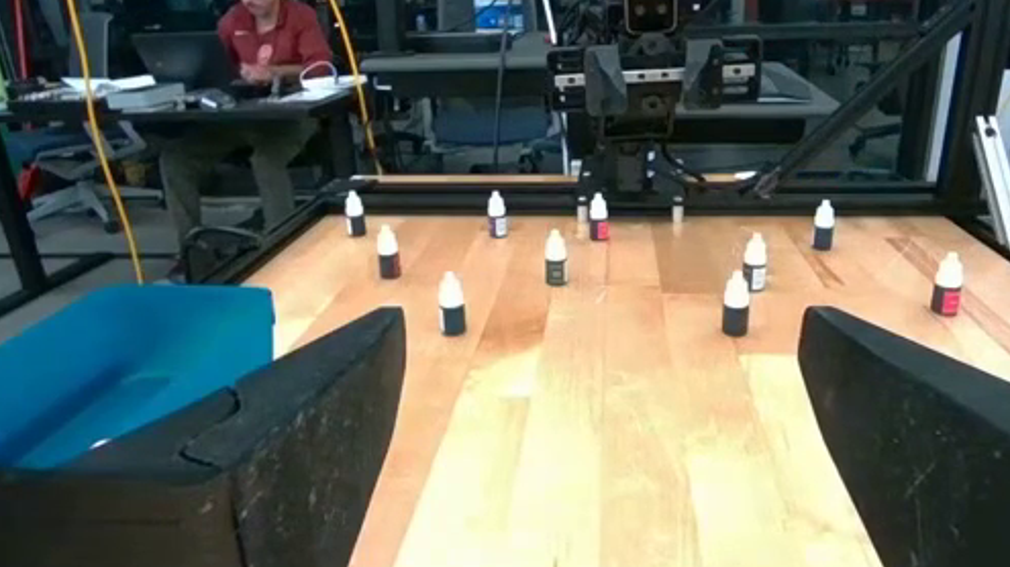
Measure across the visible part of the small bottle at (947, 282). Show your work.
True span ≈ 5.0 cm
Edges: (944, 315), (950, 252)
Apparent span = sqrt((950 - 944)^2 + (315 - 252)^2) = 63 px
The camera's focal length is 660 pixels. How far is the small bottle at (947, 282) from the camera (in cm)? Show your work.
Depth = focal length * true span / apparent span = 660 * 5.0 / 63 = 52.4 cm
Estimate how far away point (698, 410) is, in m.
0.406
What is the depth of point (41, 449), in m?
0.376
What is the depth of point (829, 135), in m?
0.734
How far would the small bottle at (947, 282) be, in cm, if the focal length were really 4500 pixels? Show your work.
Depth = focal length * true span / apparent span = 4500 * 5.0 / 63 = 357.1 cm
